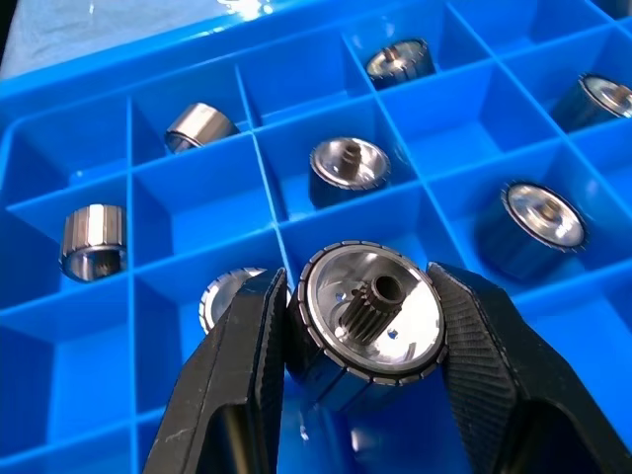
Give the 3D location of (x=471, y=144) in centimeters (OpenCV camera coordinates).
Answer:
(7.4, -4.3, 18.0)

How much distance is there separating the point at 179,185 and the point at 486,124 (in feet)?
0.465

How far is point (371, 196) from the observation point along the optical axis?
13.6 cm

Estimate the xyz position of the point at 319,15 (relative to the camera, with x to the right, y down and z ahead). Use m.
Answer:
(0.003, -0.099, 0.170)

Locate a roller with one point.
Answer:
[370,322]

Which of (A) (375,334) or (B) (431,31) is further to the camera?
(B) (431,31)

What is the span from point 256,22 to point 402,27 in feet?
0.228

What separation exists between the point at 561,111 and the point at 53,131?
0.226 metres

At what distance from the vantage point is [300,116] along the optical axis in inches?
6.12

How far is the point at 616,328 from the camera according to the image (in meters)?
0.133

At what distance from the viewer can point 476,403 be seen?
0.072 metres

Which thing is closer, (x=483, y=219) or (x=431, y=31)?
(x=483, y=219)

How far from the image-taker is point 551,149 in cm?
14.2

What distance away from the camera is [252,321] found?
0.074 meters

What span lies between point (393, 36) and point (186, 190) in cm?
12.2

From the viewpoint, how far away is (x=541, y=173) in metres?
0.151

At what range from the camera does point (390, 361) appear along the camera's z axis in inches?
3.22

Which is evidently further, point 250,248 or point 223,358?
point 250,248
